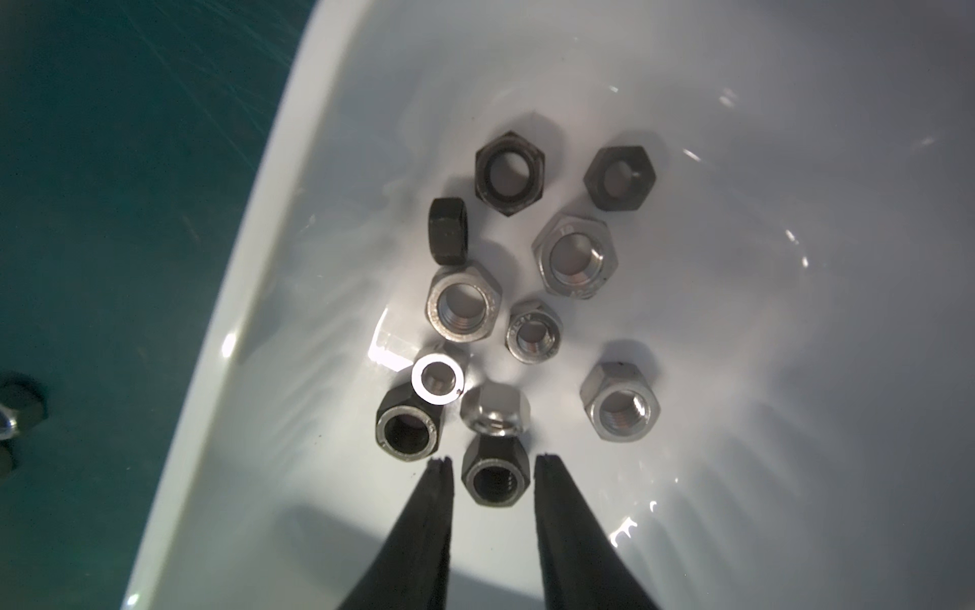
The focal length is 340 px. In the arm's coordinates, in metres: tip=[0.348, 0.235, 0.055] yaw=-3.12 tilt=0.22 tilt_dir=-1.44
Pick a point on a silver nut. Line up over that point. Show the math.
Silver nut: pixel (617, 397)
Where the gripper would land: (501, 422)
Error right in the picture ≈ 0.043 m
Error up in the picture ≈ 0.008 m
Picture right, in the arm's axes = (cos(yaw), sin(yaw)) = (cos(-3.12), sin(-3.12)) = (-1.000, -0.022)
Picture up, in the arm's axes = (-sin(yaw), cos(yaw)) = (0.022, -1.000)
Move = error right × picture right + error up × picture up = 0.043 × (-1.000, -0.022) + 0.008 × (0.022, -1.000) = (-0.043, -0.009) m
Target = tip + move = (0.348, 0.235) + (-0.043, -0.009) = (0.305, 0.226) m
Distance to move = √((-0.043)² + (-0.009)²) = 0.044 m
Lined up to begin with (within 0.02 m)? 0.044 ≥ 0.02, so no
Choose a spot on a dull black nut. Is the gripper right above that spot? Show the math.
Dull black nut: pixel (448, 210)
Where the gripper would land: (501, 422)
Error right in the picture ≈ -0.017 m
Error up in the picture ≈ 0.070 m
Picture right, in the arm's axes = (cos(yaw), sin(yaw)) = (cos(-3.12), sin(-3.12)) = (-1.000, -0.022)
Picture up, in the arm's axes = (-sin(yaw), cos(yaw)) = (0.022, -1.000)
Move = error right × picture right + error up × picture up = -0.017 × (-1.000, -0.022) + 0.070 × (0.022, -1.000) = (0.019, -0.070) m
Target = tip + move = (0.348, 0.235) + (0.019, -0.070) = (0.367, 0.165) m
Distance to move = √(0.019² + (-0.070)²) = 0.073 m
Lined up (within 0.02 m)? 0.073 ≥ 0.02, so no
